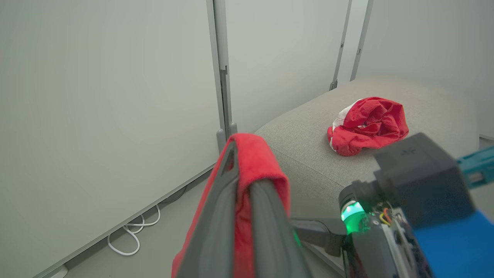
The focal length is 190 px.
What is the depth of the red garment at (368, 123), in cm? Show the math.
Real span ≈ 19.4 cm
Edge pixels: (327, 135), (404, 114)
Span in the image = sqrt((404 - 327)^2 + (135 - 114)^2) = 80 px
Distance = focal length * real span / span in the image = 190 * 19.4 / 80 = 46.1 cm
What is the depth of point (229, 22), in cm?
67.3
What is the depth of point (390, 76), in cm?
112.0
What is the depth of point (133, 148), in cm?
58.3
